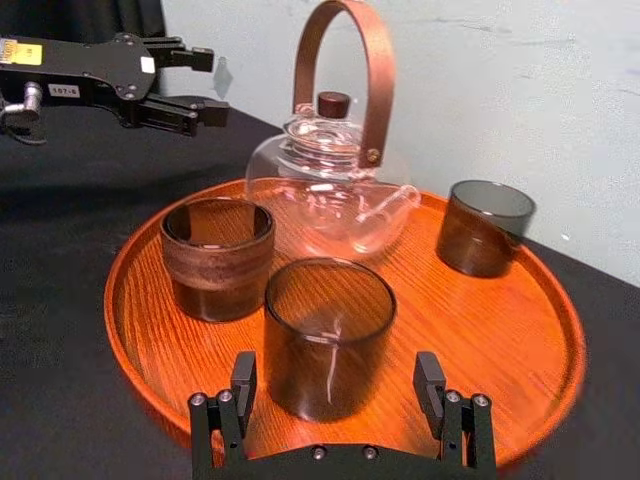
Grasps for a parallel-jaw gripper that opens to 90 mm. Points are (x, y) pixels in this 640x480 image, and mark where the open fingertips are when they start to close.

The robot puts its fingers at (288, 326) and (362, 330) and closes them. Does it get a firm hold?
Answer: No

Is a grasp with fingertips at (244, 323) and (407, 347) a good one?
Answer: Yes

